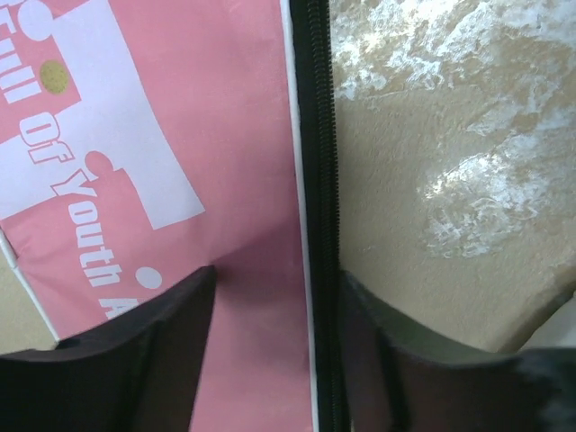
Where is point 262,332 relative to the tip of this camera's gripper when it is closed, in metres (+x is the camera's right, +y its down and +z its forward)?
(-0.005, 0.025, 0.003)

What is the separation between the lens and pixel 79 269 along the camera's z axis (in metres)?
0.157

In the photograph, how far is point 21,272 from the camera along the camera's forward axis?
169 mm

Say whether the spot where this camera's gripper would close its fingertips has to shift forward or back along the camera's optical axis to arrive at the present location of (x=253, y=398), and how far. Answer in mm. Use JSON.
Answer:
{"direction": "forward", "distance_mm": 20}

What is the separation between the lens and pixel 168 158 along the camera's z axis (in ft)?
0.419

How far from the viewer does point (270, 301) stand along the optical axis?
14.4cm

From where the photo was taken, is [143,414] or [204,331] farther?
[204,331]

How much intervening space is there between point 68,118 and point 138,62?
3.8 centimetres

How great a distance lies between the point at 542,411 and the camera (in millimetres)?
34

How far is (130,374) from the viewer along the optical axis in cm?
7.1

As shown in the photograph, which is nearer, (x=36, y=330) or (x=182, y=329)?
(x=182, y=329)

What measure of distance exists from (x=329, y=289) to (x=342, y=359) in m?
0.027

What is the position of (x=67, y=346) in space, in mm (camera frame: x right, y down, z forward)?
(-45, 26, 69)

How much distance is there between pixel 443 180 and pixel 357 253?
0.044 m

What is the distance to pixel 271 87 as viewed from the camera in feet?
0.380

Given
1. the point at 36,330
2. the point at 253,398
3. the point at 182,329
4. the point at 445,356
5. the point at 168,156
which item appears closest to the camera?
the point at 445,356

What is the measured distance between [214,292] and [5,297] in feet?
0.454

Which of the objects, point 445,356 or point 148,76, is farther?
point 148,76

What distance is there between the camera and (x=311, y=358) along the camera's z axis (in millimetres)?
150

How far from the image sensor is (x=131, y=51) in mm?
118

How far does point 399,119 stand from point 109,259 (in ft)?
0.431

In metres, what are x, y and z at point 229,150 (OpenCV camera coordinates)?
(-0.023, -0.024, 0.123)

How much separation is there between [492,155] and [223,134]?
0.096 m

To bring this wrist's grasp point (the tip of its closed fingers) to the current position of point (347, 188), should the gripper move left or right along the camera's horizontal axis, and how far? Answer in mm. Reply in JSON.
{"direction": "right", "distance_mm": 30}

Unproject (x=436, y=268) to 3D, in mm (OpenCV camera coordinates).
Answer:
(58, 20, 142)

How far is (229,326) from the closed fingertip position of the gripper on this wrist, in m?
0.030

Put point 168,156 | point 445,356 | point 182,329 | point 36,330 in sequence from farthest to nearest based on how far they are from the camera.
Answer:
point 36,330 → point 168,156 → point 182,329 → point 445,356
